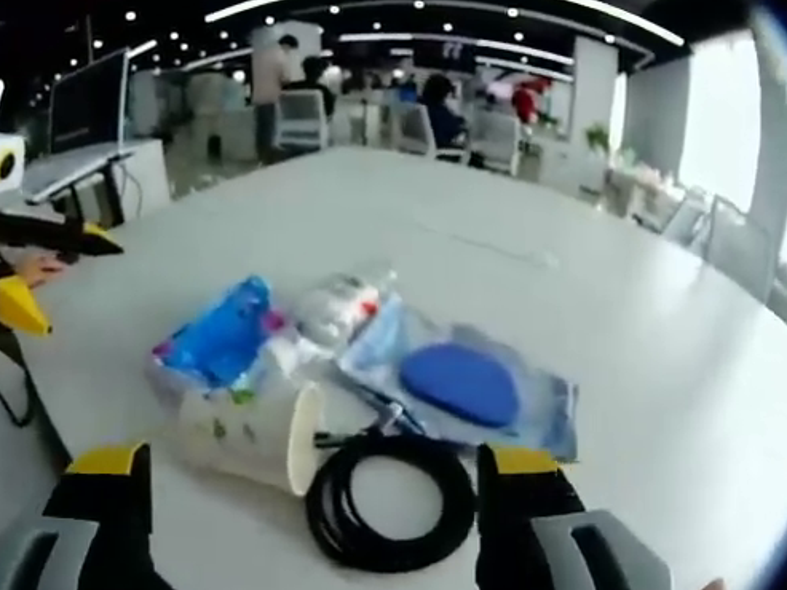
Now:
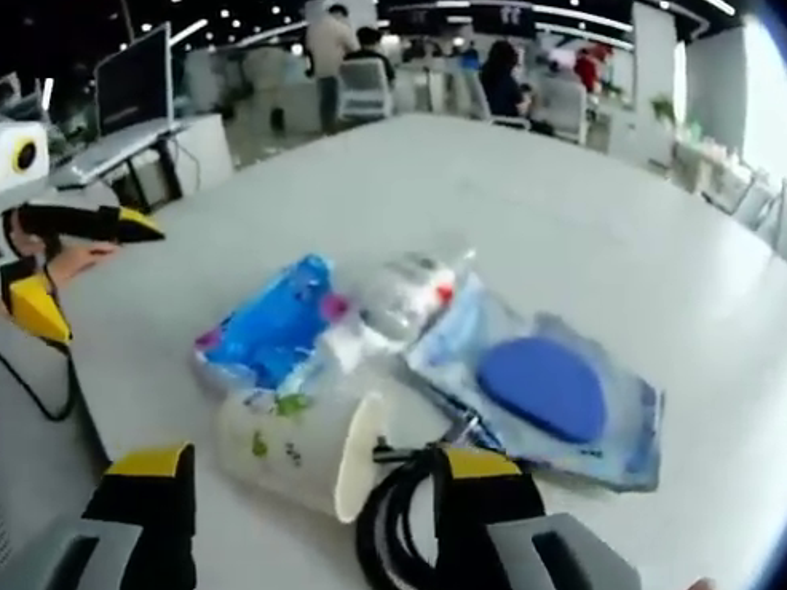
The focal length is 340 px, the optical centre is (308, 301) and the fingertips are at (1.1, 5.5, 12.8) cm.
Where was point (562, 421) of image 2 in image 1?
[478, 410]
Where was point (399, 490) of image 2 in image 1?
[340, 470]
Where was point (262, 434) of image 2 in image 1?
[221, 419]
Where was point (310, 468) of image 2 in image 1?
[266, 446]
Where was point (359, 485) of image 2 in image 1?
[306, 466]
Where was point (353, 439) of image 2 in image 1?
[297, 425]
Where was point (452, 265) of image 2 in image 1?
[376, 284]
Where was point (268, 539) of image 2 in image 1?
[228, 519]
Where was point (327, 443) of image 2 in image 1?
[278, 423]
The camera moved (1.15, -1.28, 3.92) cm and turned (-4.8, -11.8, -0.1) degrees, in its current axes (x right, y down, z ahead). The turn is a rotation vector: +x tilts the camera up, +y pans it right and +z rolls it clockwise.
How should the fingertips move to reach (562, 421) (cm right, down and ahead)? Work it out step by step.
In image 1: (478, 410)
Lens distortion: too large to triangulate
Depth: about 16.7 cm
Right of the camera: about 16.8 cm
Down from the camera: about 8.0 cm
Offset = (right, down, depth) - fingertips = (16.8, 8.0, 16.7) - (1.1, 5.5, 12.8) = (15.7, 2.5, 3.9) cm
Between the fingers? no
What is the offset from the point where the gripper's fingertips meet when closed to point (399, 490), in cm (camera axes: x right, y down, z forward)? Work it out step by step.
In image 1: (340, 470)
Lens distortion: too large to triangulate
Depth: about 16.8 cm
Right of the camera: about 5.2 cm
Down from the camera: about 10.9 cm
Offset = (right, down, depth) - fingertips = (5.2, 10.9, 16.8) - (1.1, 5.5, 12.8) = (4.1, 5.4, 4.0) cm
Between the fingers? no
